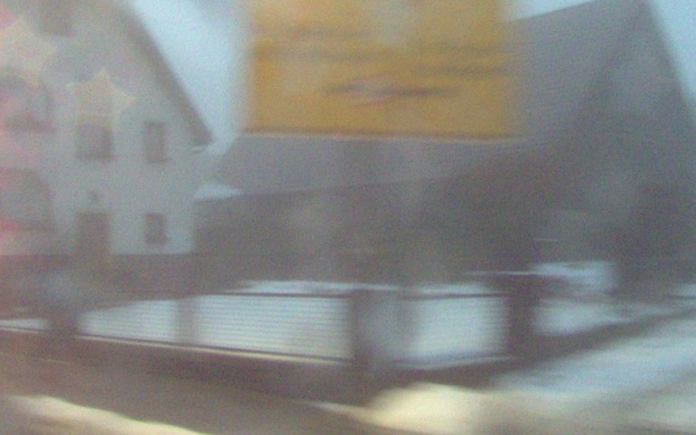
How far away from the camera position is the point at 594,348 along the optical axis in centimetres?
979

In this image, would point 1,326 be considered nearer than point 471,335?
No

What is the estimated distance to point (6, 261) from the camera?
24617 millimetres

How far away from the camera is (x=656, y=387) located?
8.15m

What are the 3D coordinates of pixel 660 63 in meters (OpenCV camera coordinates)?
(1.18, -0.57, 3.19)

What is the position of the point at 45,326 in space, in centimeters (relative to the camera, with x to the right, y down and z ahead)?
(-424, 149, 1194)

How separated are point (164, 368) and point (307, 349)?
191 cm

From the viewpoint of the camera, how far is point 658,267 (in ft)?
37.8

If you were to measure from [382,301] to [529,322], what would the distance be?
5.53 m

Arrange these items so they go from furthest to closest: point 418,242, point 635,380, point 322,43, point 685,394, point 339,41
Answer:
point 418,242, point 635,380, point 685,394, point 322,43, point 339,41

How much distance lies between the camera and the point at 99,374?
34.4 feet

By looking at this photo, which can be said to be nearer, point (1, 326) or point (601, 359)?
point (601, 359)

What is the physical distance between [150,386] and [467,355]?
12.5ft

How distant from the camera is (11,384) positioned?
974cm

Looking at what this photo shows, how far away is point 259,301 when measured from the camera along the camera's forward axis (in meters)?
14.3

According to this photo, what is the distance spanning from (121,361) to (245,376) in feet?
8.07

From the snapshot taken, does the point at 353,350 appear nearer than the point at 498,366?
No

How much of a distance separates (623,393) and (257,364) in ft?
12.1

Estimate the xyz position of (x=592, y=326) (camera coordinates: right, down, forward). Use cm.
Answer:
(292, 126, 997)

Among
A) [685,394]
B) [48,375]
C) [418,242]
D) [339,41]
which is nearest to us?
[339,41]

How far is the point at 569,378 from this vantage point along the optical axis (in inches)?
350

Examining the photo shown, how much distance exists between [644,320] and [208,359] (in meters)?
5.39

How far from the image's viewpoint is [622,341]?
399 inches
